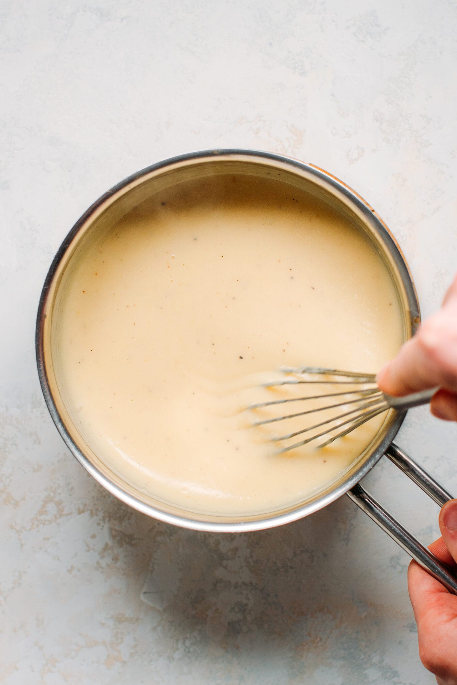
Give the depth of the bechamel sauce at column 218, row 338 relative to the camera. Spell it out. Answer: thirty-nine centimetres
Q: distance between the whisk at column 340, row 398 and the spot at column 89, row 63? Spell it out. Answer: twenty-five centimetres
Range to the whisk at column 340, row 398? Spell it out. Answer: thirty-eight centimetres
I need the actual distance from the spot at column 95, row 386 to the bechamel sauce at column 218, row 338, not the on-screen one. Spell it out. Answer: eight centimetres
